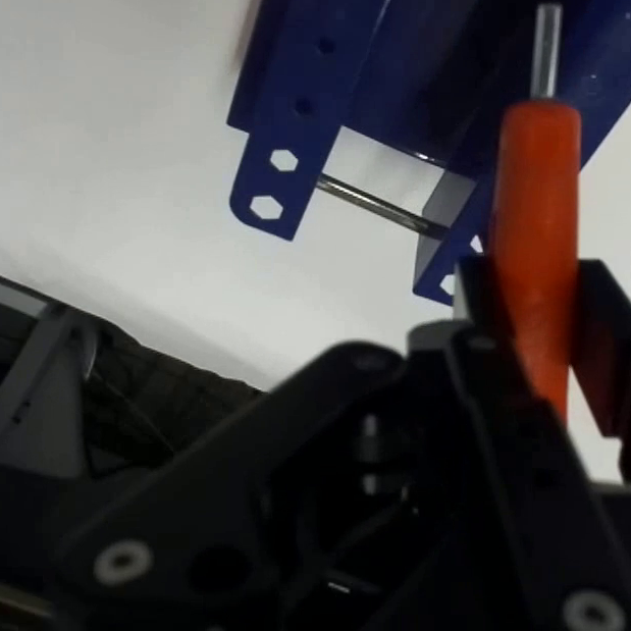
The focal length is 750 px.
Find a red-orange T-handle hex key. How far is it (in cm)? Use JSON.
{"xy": [535, 199], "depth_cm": 16.2}
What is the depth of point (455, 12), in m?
0.26
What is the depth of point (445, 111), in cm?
28.9
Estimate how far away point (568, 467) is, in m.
0.09
